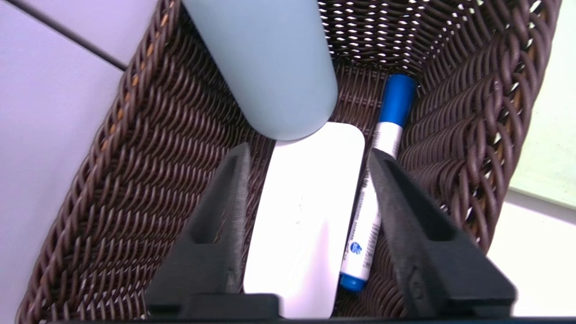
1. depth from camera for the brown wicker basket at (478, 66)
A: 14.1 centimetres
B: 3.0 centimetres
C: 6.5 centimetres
A: 14.1 centimetres
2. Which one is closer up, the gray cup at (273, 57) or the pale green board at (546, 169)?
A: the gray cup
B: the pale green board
A: the gray cup
